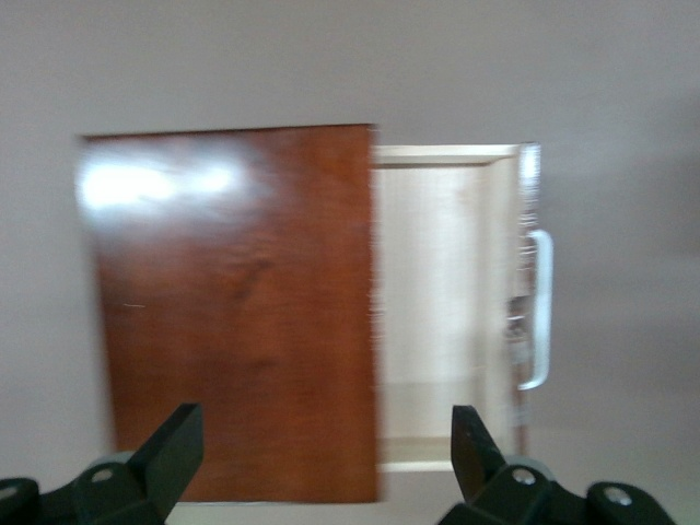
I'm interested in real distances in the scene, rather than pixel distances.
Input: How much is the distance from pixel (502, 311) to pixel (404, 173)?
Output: 6.8 in
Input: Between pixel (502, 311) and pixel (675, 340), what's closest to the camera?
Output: pixel (502, 311)
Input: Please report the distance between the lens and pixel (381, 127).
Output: 22.2 in
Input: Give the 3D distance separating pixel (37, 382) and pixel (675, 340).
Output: 36.1 in
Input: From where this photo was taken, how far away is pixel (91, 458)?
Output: 25.0 in
